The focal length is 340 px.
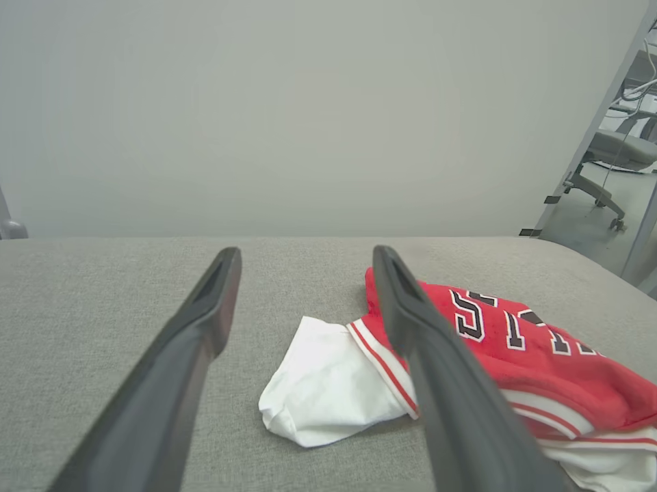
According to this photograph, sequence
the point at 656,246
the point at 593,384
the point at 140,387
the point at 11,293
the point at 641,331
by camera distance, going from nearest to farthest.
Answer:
the point at 140,387
the point at 593,384
the point at 11,293
the point at 641,331
the point at 656,246

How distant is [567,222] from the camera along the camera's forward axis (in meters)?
2.016

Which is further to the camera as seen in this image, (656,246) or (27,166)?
(656,246)

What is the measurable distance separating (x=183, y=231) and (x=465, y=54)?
641mm

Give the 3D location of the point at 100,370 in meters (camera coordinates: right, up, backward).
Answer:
(-0.179, -0.099, -0.246)

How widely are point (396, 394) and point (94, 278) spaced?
12.51 inches

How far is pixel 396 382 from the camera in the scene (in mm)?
249

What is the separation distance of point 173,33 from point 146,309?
441mm

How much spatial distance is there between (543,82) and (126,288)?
807mm

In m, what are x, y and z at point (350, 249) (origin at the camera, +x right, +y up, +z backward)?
(0.031, -0.005, -0.494)

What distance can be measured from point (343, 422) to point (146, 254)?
0.299 metres

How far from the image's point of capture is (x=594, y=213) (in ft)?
7.211

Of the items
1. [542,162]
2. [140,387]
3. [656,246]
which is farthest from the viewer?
[656,246]

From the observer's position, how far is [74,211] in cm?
60.4

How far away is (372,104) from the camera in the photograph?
62.4cm

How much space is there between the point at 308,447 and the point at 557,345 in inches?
8.16

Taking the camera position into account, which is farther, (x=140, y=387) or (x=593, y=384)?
(x=593, y=384)

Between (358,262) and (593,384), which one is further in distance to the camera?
(358,262)

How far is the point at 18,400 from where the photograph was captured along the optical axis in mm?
213

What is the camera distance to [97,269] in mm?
345

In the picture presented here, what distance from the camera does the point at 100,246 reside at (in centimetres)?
38.9

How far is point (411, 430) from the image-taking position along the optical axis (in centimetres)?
26.4

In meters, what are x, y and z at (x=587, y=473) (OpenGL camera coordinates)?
(0.196, -0.173, -0.265)
